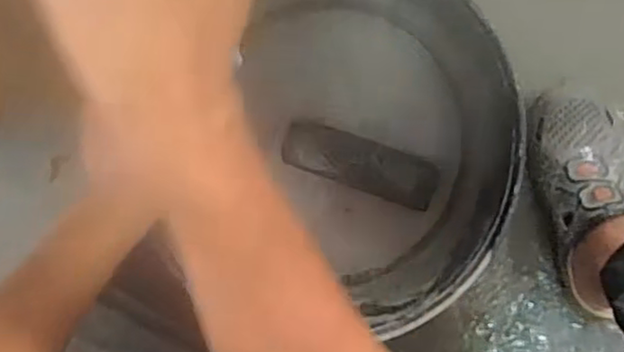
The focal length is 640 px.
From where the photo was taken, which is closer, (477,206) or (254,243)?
(254,243)

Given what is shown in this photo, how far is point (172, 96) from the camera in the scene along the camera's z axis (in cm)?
23.9

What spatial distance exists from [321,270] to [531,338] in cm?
60.4

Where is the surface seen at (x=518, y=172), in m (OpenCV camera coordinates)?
(0.155, -0.002, 0.476)

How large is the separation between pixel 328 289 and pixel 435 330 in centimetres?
54.9

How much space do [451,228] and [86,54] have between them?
42.8 centimetres

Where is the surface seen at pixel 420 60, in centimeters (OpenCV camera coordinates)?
(12.0, -12.7, 70.5)

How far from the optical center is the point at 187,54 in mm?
232

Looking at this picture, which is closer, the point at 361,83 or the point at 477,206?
the point at 477,206

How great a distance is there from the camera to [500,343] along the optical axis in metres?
0.810

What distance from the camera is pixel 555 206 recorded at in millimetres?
756

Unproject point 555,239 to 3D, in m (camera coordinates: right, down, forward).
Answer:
(0.300, 0.079, 0.788)

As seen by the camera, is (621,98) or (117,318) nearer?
(117,318)

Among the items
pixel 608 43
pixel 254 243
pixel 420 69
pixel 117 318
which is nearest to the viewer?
pixel 254 243

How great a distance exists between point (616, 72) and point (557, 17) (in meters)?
0.100

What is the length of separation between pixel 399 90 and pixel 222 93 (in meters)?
0.494

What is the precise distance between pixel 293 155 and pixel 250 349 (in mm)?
351

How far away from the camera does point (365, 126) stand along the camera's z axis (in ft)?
2.432

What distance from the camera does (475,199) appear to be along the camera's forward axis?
567 mm

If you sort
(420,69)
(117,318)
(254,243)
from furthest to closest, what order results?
(420,69) → (117,318) → (254,243)

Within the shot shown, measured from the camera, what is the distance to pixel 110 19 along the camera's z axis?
0.721 ft

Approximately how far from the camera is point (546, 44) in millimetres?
802

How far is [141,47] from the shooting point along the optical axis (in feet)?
0.744
